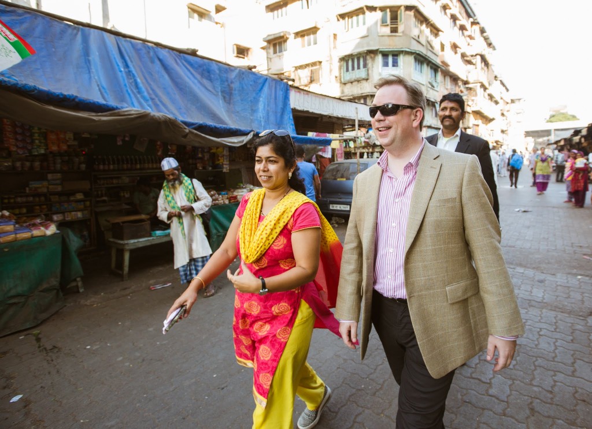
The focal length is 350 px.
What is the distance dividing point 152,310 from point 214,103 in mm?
4328

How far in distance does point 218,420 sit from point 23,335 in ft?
9.45

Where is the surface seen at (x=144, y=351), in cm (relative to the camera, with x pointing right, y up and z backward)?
(-153, -139, -356)

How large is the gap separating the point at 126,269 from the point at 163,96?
10.0 feet

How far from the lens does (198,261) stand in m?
5.32

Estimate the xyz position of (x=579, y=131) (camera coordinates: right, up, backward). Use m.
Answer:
(15.90, 4.64, -19.70)

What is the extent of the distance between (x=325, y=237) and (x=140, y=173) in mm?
7504

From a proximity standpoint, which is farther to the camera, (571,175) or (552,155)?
(552,155)

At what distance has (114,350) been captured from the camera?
3598 millimetres

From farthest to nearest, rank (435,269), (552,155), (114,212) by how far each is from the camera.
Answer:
(552,155)
(114,212)
(435,269)

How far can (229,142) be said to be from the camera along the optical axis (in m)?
6.55

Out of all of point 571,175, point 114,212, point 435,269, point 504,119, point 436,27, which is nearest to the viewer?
point 435,269

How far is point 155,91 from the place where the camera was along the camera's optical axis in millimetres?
6133

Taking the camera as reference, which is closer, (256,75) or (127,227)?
(127,227)

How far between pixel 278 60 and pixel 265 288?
114ft

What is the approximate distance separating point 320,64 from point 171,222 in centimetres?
2947

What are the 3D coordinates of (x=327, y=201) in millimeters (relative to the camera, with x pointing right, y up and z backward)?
(889, 359, -9914)

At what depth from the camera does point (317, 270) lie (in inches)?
79.3

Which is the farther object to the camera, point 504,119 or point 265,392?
point 504,119

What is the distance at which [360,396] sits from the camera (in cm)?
270

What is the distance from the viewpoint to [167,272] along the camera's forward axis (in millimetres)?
6207

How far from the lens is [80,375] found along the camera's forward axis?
317 centimetres

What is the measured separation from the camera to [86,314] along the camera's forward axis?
14.7 ft
